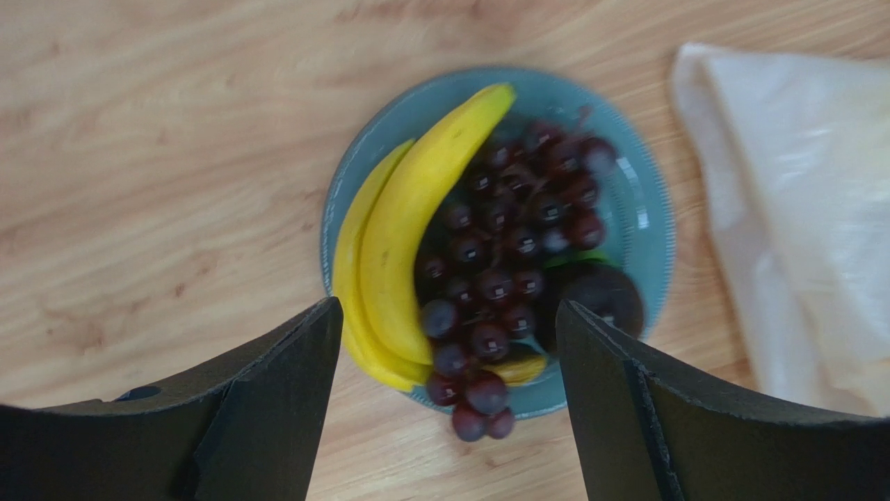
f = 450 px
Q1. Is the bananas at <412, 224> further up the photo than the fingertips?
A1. Yes.

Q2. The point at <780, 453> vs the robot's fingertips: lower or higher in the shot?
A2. Lower.

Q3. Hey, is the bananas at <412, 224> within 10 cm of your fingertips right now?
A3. Yes.

